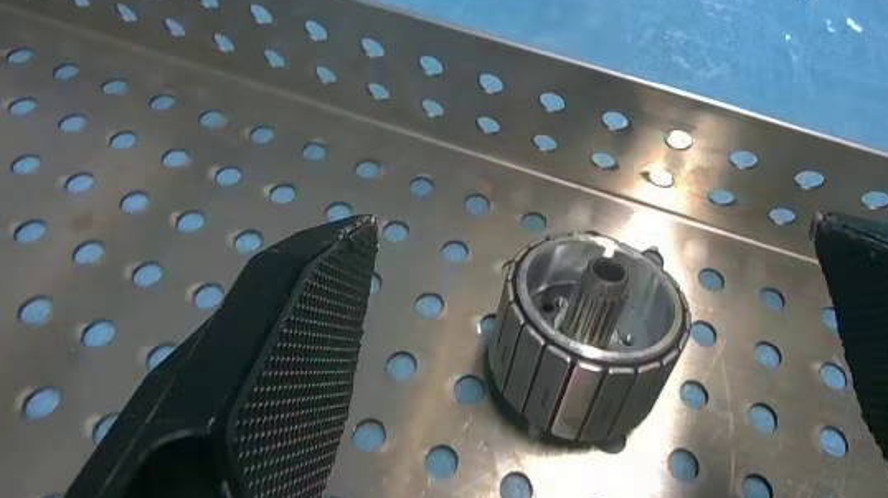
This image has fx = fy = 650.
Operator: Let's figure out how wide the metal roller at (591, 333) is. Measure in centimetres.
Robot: About 3.1 cm.
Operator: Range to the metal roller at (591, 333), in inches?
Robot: About 4.4 in.
